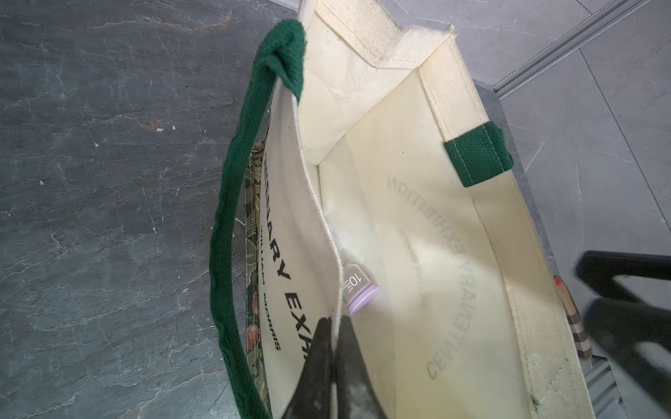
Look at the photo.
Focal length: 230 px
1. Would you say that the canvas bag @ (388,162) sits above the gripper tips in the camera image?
yes
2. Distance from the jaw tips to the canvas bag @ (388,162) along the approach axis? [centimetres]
16.5 centimetres
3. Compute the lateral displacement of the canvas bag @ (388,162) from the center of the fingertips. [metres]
right 0.054 metres
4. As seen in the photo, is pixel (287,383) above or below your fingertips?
below
